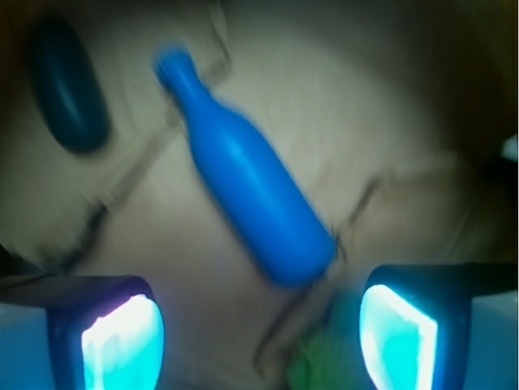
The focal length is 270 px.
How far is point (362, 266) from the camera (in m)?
0.13
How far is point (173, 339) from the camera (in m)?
0.13
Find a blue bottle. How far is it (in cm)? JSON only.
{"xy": [247, 183], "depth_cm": 10.7}
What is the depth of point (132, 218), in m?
0.13
